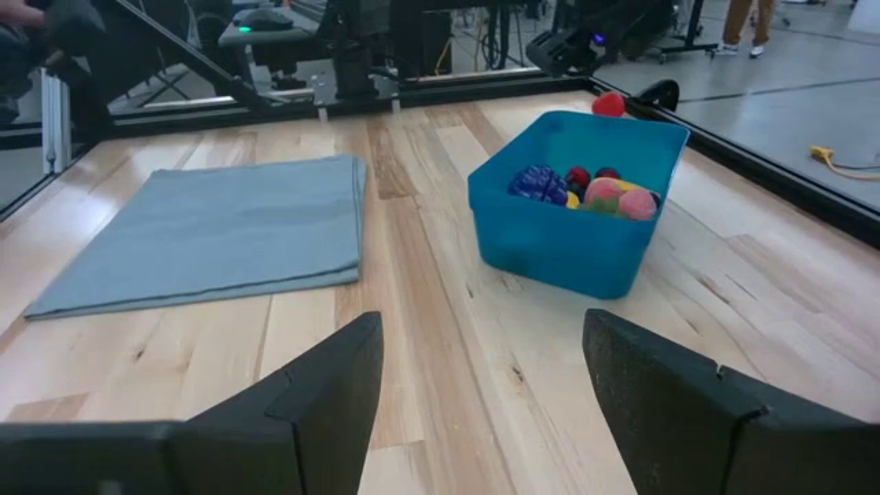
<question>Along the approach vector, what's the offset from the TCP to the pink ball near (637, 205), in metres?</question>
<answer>Approximately 0.217 m.</answer>
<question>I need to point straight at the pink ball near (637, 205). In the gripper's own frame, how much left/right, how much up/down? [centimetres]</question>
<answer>Go 13.2 cm to the right and 2.8 cm down.</answer>
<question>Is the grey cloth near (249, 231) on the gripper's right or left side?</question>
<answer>The grey cloth near (249, 231)? left.</answer>
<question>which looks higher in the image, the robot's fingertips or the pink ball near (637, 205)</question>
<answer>The pink ball near (637, 205) is higher in the image.</answer>
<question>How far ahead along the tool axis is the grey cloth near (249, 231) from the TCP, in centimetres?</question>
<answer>Roughly 27.3 cm ahead of the tips.</answer>
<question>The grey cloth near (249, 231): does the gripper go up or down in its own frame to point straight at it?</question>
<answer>Move the gripper down.</answer>
